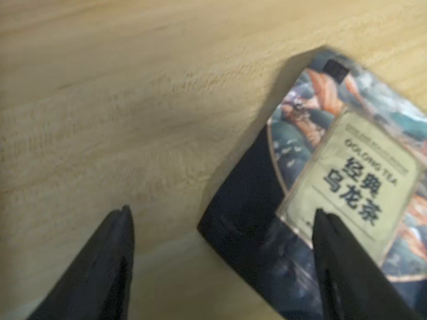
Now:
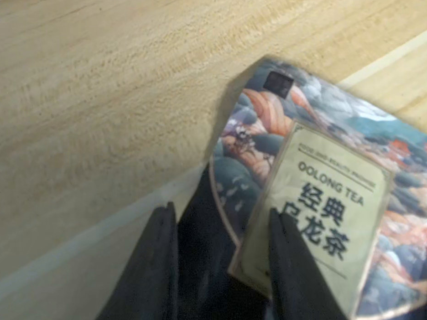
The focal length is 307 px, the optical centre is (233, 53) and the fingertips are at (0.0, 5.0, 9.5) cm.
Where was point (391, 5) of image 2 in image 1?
out of view
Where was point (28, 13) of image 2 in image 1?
[117, 24]
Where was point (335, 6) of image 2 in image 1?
[404, 62]
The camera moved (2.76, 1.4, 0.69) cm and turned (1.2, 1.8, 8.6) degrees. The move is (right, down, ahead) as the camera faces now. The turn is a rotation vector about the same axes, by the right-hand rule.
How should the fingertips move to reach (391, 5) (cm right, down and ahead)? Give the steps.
In image 1: out of view, so can't triangulate
Estimated depth ≈ 13.1 cm
Right of the camera ≈ 6.7 cm
Down from the camera ≈ -1.9 cm
From the fingertips = (right, down, depth) - fingertips = (6.7, -1.9, 13.1) - (0.0, 5.0, 9.5) = (6.7, -6.9, 3.6) cm
Would the fingertips close on that exact spot? no
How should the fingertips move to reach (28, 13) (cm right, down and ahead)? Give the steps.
In image 1: (117, 24)
Lens distortion: small
Without the rotation = (117, 24) rotated by (-1.2, -1.8, -8.6) degrees = (103, 49)
Shift in x = 103 - 28 = 75 px
Pixels from centre = 103 - 233 = -130 px
Depth = (focal length · move right - pixels from centre · move ahead) / shift = (307 · 2.76 - (-130) · 0.69) / 75 = (847.32 - (-89.7)) / 75 = 937.02 / 75 = 12.5 cm
Right of the camera = (x - centre x) · depth / focal length = (28 - 233) · 12.5 / 307 = -8.3 cm
Down from the camera = (y - centre y) · depth / focal length = (13 - 53) · 12.5 / 307 = -1.6 cm
From the fingertips = (right, down, depth) - fingertips = (-8.3, -1.6, 12.5) - (0.0, 5.0, 9.5) = (-8.3, -6.6, 3.0) cm
Would the fingertips close on that exact spot? no
